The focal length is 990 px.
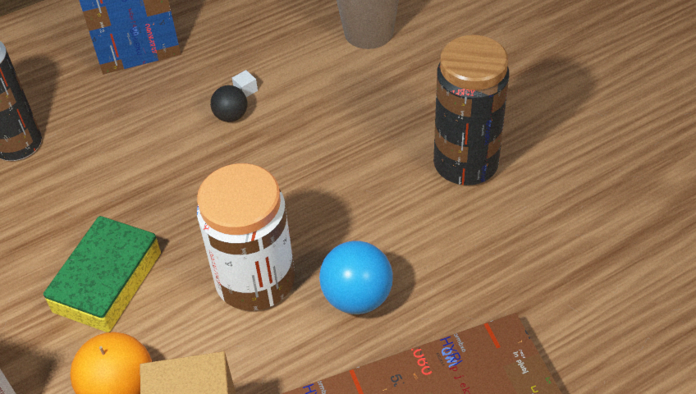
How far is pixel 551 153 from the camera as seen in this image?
1029mm

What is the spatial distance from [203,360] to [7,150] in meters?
0.394

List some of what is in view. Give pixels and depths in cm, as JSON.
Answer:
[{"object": "jar", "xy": [246, 235], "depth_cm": 83.2}, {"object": "cube", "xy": [245, 83], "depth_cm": 108.5}, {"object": "ball", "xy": [355, 277], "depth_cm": 86.6}]

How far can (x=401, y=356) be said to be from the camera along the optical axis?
865mm

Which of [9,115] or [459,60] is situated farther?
[9,115]

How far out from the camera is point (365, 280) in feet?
2.844

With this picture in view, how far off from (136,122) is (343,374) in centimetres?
39.7

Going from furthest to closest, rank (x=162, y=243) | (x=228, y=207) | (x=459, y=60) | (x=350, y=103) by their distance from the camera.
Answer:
(x=350, y=103)
(x=162, y=243)
(x=459, y=60)
(x=228, y=207)

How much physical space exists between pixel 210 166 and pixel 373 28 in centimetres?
24.6

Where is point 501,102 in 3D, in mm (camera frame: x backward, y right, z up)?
(-922, 143, 88)

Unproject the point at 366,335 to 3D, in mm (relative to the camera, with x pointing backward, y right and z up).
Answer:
(-899, 17, -126)

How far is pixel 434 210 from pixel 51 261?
38.1 centimetres

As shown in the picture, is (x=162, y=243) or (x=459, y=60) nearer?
(x=459, y=60)

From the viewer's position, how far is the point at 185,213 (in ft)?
3.274

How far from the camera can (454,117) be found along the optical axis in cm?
92.9

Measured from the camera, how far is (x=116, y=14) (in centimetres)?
107.5

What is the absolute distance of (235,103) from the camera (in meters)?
1.048

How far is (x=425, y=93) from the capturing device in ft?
3.578
